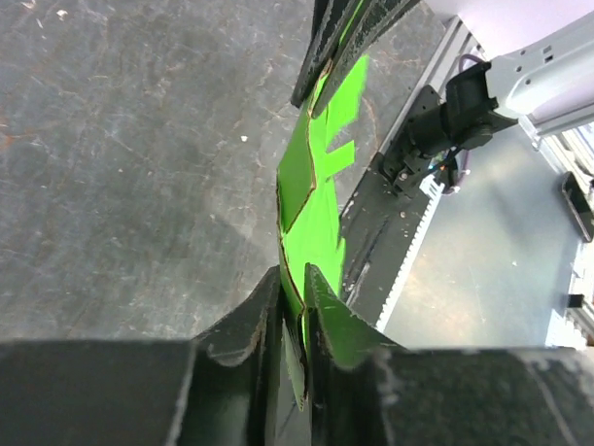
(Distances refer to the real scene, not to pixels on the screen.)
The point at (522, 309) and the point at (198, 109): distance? Roughly 60.6 cm.
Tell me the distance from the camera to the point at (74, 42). The camera is 35.1 cm from the point at (74, 42).
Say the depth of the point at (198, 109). About 40.4 cm from the camera.
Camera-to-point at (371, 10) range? Estimated at 12.9 cm.
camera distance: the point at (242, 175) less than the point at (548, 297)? Yep
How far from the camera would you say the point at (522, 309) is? The camera is 64.3 cm from the point at (522, 309).
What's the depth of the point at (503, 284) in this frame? Its depth is about 62.5 cm.
